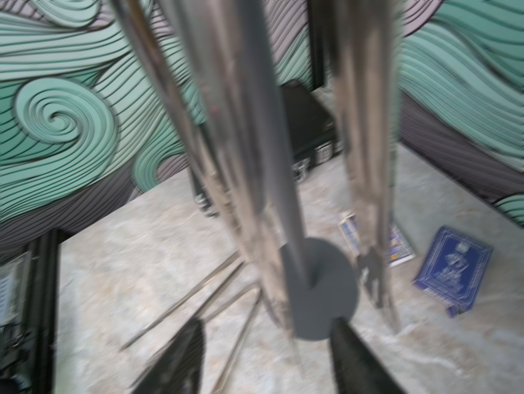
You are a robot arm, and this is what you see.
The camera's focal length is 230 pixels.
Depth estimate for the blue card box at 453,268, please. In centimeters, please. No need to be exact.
Estimated at 31 centimetres.
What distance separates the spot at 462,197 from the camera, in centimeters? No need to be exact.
It's about 37 centimetres away.
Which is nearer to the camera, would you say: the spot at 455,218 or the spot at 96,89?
the spot at 455,218
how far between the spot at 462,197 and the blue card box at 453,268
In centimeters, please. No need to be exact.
My estimate is 13 centimetres.
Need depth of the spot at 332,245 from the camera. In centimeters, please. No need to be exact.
Estimated at 38 centimetres.
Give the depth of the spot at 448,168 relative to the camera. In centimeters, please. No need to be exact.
Roughly 42 centimetres from the viewpoint.
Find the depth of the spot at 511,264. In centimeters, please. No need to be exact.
The camera is 32 centimetres from the spot at 511,264.
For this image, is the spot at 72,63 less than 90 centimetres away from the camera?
yes
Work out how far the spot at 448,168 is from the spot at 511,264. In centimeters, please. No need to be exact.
I get 17 centimetres.
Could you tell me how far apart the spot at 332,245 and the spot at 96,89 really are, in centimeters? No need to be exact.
Just about 50 centimetres.
